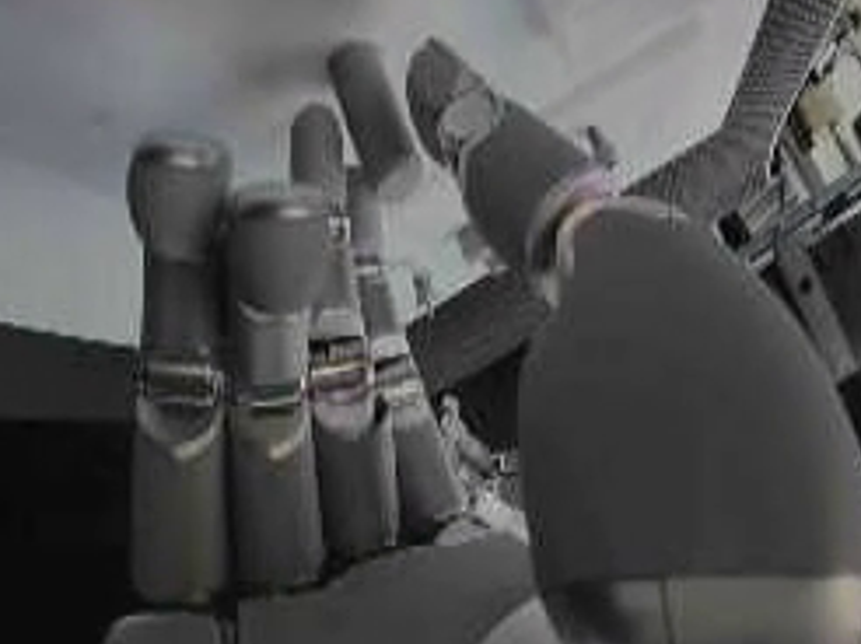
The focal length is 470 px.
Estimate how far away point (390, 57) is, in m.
0.150
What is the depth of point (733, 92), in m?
0.304
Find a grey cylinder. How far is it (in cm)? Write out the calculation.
Location: (376, 124)
Edge pixels: (348, 42), (403, 197)
Size in the image = √((403 − 348)² + (197 − 42)²) = 164 px
Real size ≈ 4.2 cm
Depth = focal length × real size / size in the image = 470 × 4.2 / 164 = 12.0 cm
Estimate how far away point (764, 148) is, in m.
0.485
